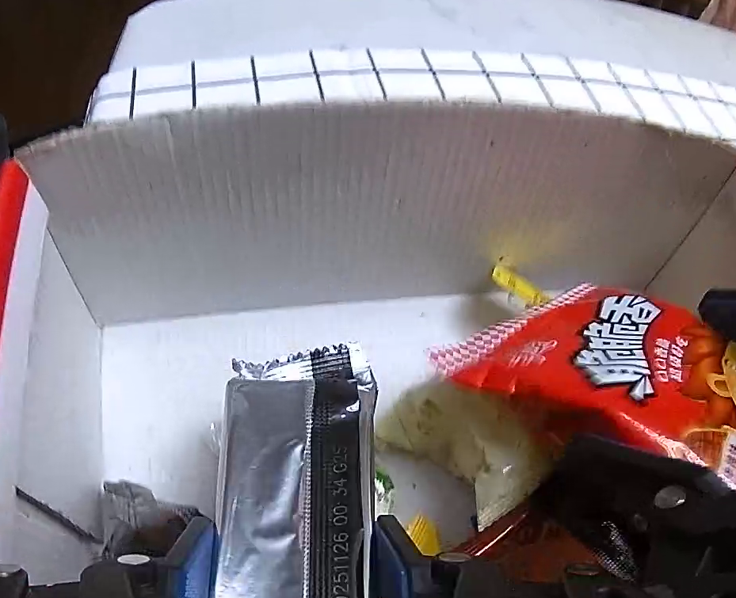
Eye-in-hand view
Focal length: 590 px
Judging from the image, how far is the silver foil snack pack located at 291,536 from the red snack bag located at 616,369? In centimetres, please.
roughly 11 cm
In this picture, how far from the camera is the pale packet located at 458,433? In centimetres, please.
roughly 19 cm
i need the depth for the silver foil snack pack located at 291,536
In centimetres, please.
roughly 13 cm
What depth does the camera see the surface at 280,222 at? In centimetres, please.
roughly 22 cm
